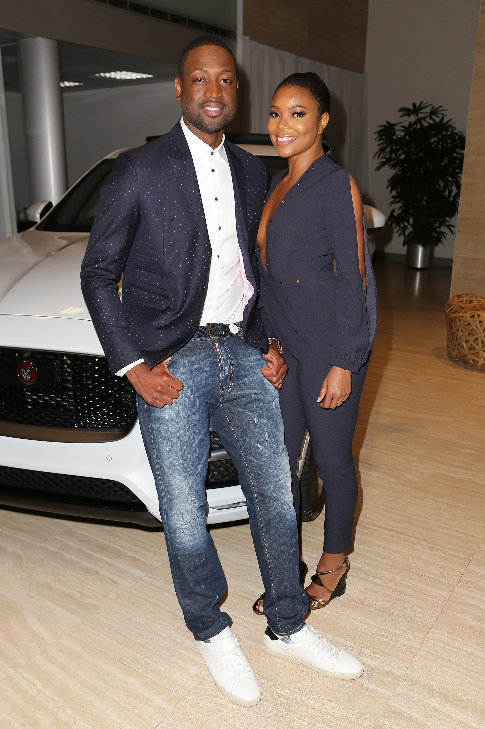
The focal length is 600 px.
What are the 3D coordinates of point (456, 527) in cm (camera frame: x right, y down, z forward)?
(79, 60, 222)

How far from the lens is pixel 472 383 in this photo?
12.7 feet

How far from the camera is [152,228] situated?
1.34m

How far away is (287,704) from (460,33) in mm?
9402

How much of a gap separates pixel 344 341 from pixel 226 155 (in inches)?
21.5

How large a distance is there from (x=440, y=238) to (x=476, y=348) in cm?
498

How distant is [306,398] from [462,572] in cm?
89

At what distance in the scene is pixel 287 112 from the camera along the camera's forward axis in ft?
4.85

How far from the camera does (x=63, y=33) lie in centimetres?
511

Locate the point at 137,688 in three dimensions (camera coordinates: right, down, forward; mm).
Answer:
(-258, 798, 1490)

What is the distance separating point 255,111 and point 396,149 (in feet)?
7.33

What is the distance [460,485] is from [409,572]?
27.5 inches

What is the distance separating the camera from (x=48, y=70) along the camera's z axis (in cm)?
506

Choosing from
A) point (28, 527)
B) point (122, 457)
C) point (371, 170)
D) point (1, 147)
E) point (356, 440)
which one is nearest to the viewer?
point (122, 457)

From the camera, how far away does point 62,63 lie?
6.41m

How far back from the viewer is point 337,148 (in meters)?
9.27

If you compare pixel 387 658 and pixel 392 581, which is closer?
pixel 387 658

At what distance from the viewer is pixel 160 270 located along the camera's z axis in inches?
53.7

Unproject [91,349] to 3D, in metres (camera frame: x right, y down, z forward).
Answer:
(-0.42, -0.04, 1.68)

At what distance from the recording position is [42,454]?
177 centimetres

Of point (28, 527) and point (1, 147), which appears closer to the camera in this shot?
point (28, 527)

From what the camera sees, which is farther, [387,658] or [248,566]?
[248,566]

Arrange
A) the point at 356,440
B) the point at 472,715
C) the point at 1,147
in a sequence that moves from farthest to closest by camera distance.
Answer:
the point at 1,147 → the point at 356,440 → the point at 472,715
